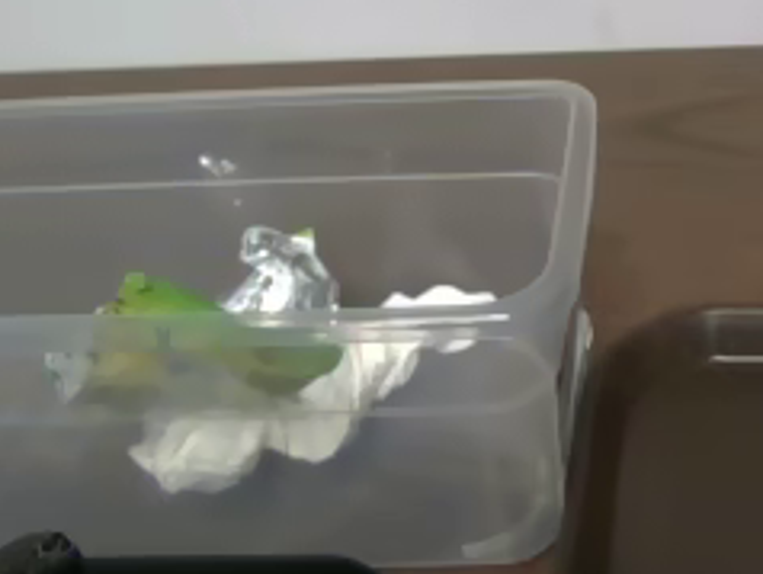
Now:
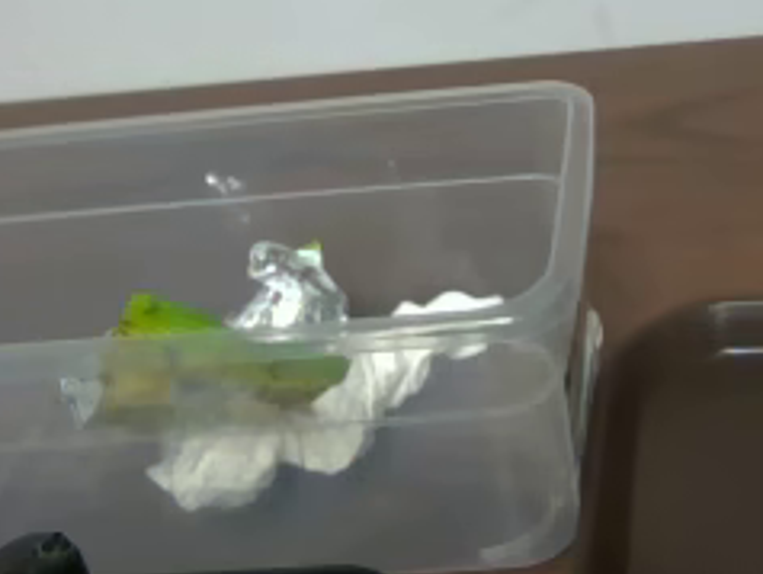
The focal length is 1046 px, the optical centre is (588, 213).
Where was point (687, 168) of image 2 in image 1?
[682, 174]
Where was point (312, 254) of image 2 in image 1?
[305, 241]
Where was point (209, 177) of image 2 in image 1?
[203, 159]
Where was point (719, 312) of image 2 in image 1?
[711, 319]
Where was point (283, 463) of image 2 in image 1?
[267, 449]
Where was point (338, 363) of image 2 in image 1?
[330, 352]
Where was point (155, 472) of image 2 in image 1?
[137, 453]
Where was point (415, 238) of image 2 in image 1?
[410, 230]
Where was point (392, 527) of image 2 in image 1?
[375, 519]
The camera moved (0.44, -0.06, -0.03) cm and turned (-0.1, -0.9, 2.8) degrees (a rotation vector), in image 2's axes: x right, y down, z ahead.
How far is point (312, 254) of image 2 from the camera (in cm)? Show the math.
Match in image 1: (305, 241)
Lens distortion: small
With the camera's turn undone = (305, 241) rotated by (0.1, 0.9, -2.8) degrees = (324, 252)
Disparity in x = 324 - 312 = 12 px
Pixels from centre = 324 - 588 = -264 px
Depth = (focal length * move right - pixels from centre * move ahead) / disparity = (1046 * 0.44 - (-264) * (-0.03)) / 12 = (460.24 - 7.92) / 12 = 452.32 / 12 = 37.7 cm
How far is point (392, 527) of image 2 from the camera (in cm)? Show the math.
Match in image 1: (375, 519)
Lens distortion: small
With the camera's turn undone = (375, 519) rotated by (0.1, 0.9, -2.8) degrees = (407, 526)
Disparity in x = 407 - 392 = 15 px
Pixels from centre = 407 - 588 = -181 px
Depth = (focal length * move right - pixels from centre * move ahead) / disparity = (1046 * 0.44 - (-181) * (-0.03)) / 15 = (460.24 - 5.43) / 15 = 454.81 / 15 = 30.3 cm
